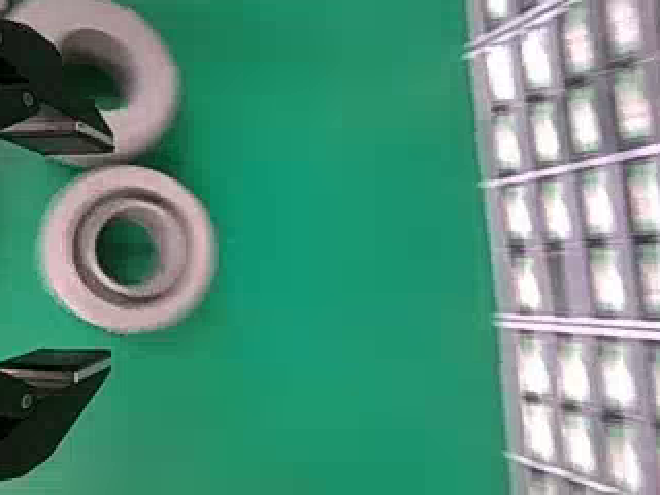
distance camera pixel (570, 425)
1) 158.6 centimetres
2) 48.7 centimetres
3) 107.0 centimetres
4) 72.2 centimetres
2)
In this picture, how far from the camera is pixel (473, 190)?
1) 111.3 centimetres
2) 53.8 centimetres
2)
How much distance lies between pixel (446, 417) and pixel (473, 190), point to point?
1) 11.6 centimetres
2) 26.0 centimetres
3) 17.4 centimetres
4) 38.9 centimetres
2)
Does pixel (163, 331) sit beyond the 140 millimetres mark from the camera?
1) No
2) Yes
2)
